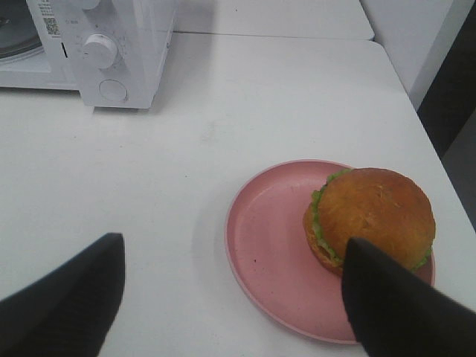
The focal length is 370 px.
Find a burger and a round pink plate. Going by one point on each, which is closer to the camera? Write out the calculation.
Burger: pixel (372, 216), depth ~ 31.4 cm
Round pink plate: pixel (275, 246), depth ~ 38.8 cm
Comparison: 31.4 < 38.8
Closer to the camera: burger
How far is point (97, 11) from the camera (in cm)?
41.9
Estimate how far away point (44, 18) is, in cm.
42.6
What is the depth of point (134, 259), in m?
0.381
